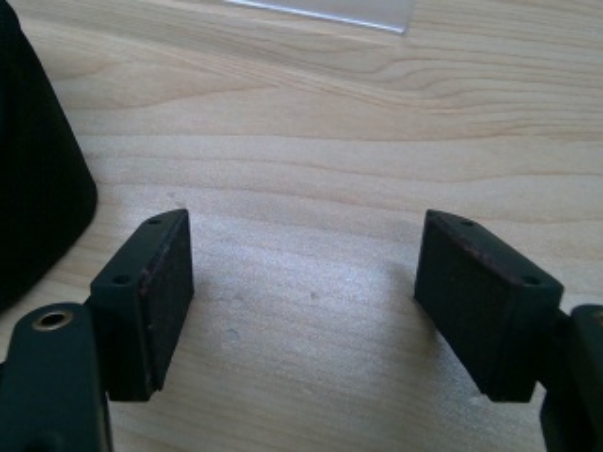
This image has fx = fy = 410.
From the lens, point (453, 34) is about 6.3 inches away.
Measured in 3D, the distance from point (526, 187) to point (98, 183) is 5.0 inches.
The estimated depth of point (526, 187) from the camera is 5.0 inches.
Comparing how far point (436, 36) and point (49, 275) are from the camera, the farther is point (436, 36).
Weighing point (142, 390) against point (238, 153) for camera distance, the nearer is point (142, 390).
